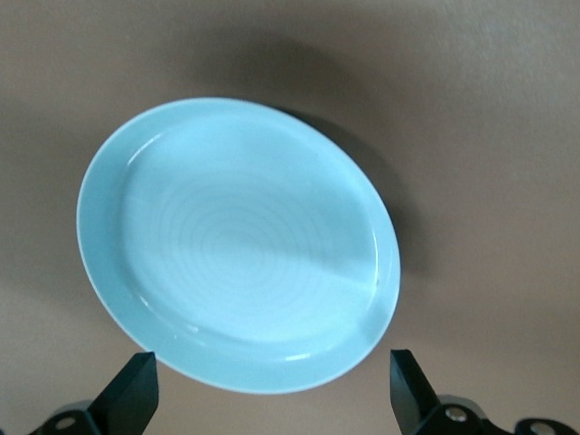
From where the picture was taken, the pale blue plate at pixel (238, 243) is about 23.1 cm away.
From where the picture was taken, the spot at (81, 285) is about 27.3 cm away.
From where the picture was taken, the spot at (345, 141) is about 19.6 cm away.
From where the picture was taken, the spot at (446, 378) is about 24.0 cm away.
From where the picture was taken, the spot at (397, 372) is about 13.5 cm away.
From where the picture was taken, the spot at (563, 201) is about 18.4 cm away.
